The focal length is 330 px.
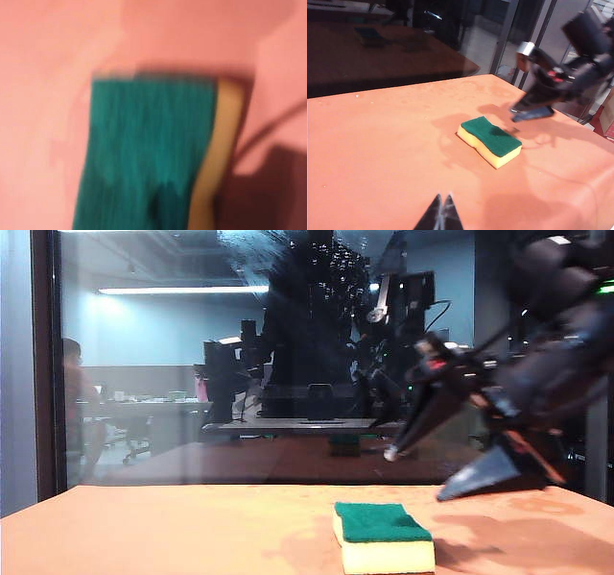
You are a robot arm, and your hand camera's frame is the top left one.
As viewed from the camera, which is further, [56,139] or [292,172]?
[56,139]

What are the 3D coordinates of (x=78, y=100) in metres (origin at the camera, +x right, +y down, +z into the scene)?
(-0.050, -0.010, 0.221)

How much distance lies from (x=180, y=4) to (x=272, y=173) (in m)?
0.10

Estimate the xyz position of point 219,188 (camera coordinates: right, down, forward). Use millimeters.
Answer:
(30, 34, 153)

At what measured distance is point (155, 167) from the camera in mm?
145

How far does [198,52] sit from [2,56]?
196 mm

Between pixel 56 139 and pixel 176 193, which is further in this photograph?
pixel 56 139

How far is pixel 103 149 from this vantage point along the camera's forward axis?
0.16m

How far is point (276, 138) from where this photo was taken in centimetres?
14.3

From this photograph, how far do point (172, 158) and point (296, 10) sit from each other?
3.14 inches

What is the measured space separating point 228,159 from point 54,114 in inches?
5.36

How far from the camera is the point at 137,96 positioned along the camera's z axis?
0.15m

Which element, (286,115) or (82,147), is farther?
(82,147)

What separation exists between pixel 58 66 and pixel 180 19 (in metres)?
0.10

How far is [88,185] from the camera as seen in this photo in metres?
0.17

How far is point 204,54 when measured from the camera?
0.550 feet

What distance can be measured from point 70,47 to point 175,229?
15.1 centimetres

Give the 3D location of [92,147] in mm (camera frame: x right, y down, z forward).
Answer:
(-31, 17, 169)

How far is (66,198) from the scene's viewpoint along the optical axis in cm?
21.8

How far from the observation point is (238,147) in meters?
0.15

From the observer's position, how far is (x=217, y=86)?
0.14m
